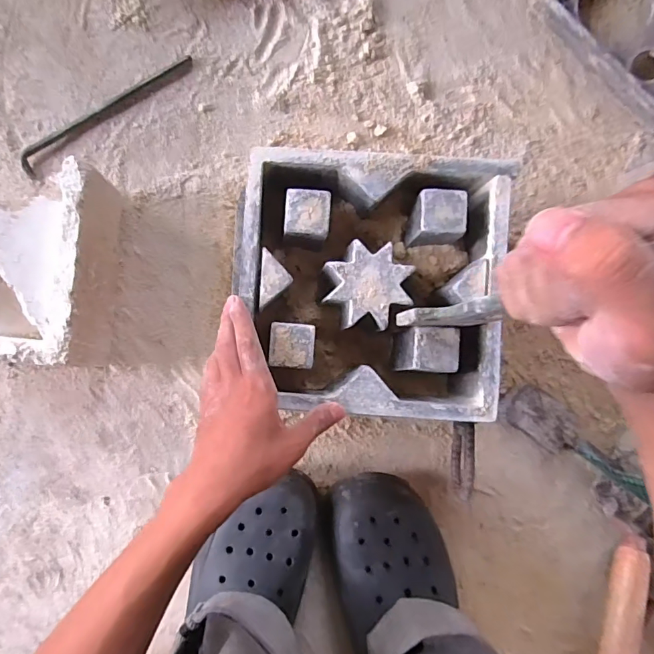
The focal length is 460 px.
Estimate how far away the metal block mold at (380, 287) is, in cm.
43.5
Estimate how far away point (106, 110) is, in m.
0.519
